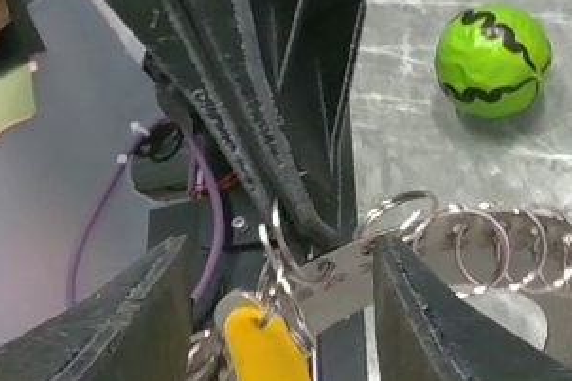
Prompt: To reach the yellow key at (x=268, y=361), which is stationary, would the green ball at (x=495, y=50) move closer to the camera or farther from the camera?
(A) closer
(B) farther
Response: (A) closer

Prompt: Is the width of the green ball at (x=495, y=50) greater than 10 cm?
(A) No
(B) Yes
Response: (A) No

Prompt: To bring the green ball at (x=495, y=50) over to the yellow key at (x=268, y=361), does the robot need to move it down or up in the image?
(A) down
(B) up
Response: (A) down

